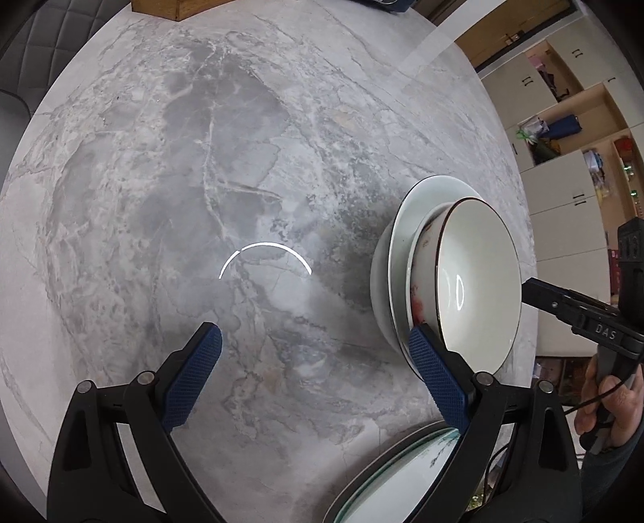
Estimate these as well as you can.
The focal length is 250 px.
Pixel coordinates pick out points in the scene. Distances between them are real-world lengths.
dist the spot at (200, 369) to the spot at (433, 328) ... 4in
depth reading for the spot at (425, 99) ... 11in
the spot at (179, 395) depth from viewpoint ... 3in
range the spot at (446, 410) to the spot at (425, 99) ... 14in
